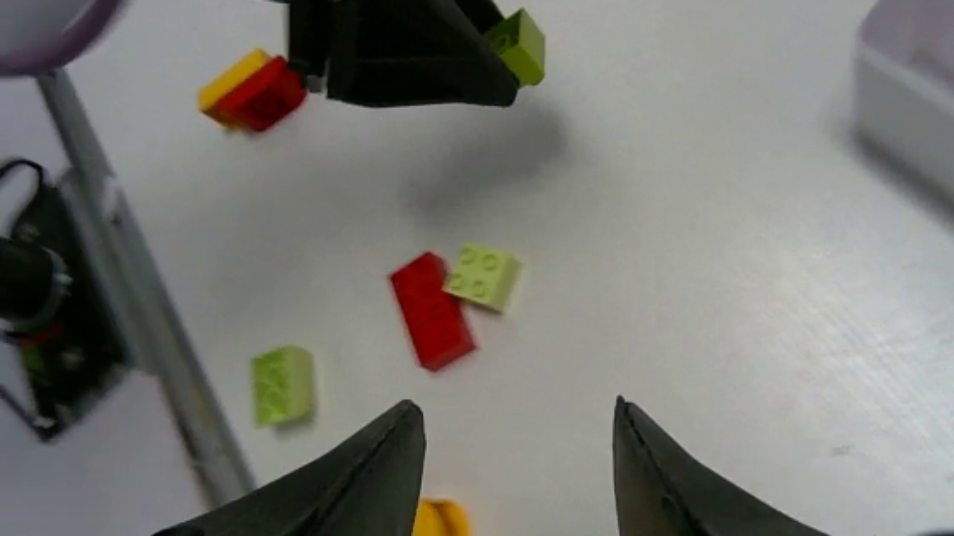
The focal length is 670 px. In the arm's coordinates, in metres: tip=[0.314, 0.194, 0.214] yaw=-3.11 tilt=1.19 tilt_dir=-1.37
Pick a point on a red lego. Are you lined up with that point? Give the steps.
Red lego: at (434, 318)
Going straight down, the gripper lands at: (692, 476)
Gap right in the image ≈ -0.137 m
Gap up in the image ≈ 0.091 m
Image right, in the arm's axes = (cos(yaw), sin(yaw)) = (cos(-3.11), sin(-3.11)) = (-1.000, -0.032)
Image up, in the arm's axes = (-sin(yaw), cos(yaw)) = (0.032, -1.000)
Move = gap right × image right + gap up × image up = -0.137 × (-1.000, -0.032) + 0.091 × (0.032, -1.000) = (0.140, -0.087) m
New position = tip + move = (0.314, 0.194) + (0.140, -0.087) = (0.454, 0.107) m
Length of the move = √(0.140² + (-0.087)²) = 0.165 m
Lined up (within 0.02 m)? 0.165 ≥ 0.02, so no
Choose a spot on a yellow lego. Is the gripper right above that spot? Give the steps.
Yellow lego: at (441, 526)
Going straight down, the gripper lands at: (692, 476)
Gap right in the image ≈ -0.125 m
Gap up in the image ≈ -0.024 m
Image right, in the arm's axes = (cos(yaw), sin(yaw)) = (cos(-3.11), sin(-3.11)) = (-1.000, -0.032)
Image up, in the arm's axes = (-sin(yaw), cos(yaw)) = (0.032, -1.000)
Move = gap right × image right + gap up × image up = -0.125 × (-1.000, -0.032) + (-0.024) × (0.032, -1.000) = (0.124, 0.028) m
New position = tip + move = (0.314, 0.194) + (0.124, 0.028) = (0.438, 0.222) m
Length of the move = √(0.124² + 0.028²) = 0.127 m
Lined up (within 0.02 m)? 0.127 ≥ 0.02, so no
